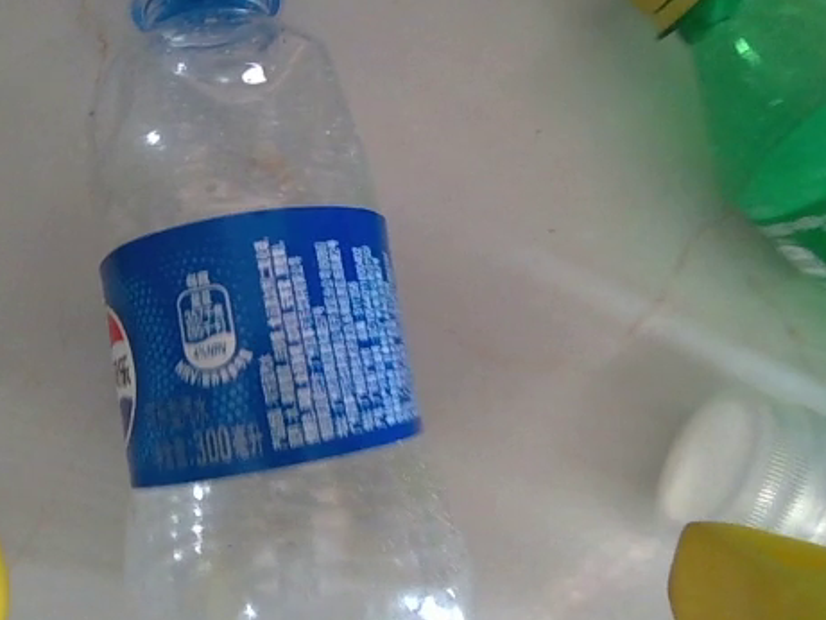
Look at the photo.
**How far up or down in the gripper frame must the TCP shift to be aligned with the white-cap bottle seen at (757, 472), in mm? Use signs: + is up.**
-22

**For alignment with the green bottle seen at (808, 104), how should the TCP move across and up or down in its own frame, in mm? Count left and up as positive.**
-95, 47

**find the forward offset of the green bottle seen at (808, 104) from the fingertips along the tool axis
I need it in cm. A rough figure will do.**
7

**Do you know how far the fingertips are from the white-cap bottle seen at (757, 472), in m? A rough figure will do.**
0.10

